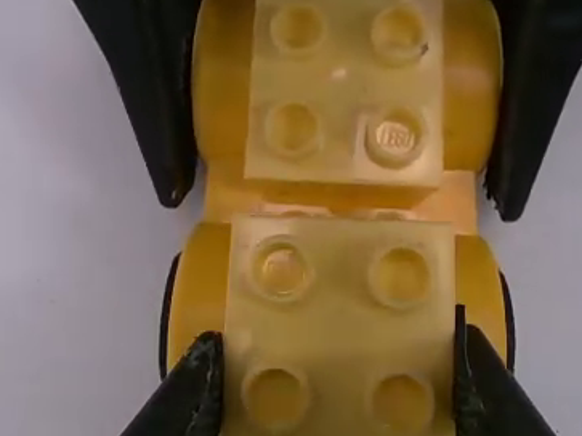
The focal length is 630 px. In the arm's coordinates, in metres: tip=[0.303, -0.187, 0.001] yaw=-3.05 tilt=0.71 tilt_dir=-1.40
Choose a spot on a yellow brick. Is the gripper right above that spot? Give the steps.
Yellow brick: pixel (340, 393)
Where the gripper would land: (328, 352)
Offset right in the picture ≈ 0.004 m
Offset up in the picture ≈ 0.000 m
Picture right, in the arm's axes = (cos(yaw), sin(yaw)) = (cos(-3.05), sin(-3.05)) = (-0.996, -0.091)
Picture up, in the arm's axes = (-sin(yaw), cos(yaw)) = (0.091, -0.996)
Move = offset right × picture right + offset up × picture up = 0.004 × (-0.996, -0.091) + 0.000 × (0.091, -0.996) = (-0.004, 0.000) m
Goal = tip + move = (0.303, -0.187) + (-0.004, 0.000) = (0.299, -0.187) m
Distance to move = √((-0.004)² + 0.000²) = 0.004 m
Lined up (within 0.02 m)? 0.004 < 0.02, so yes
